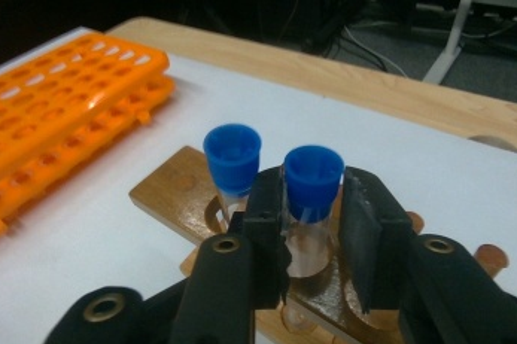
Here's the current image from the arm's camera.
Quick check: the ribbed blue plastic cap at column 231, row 145 wider than 3 cm? no
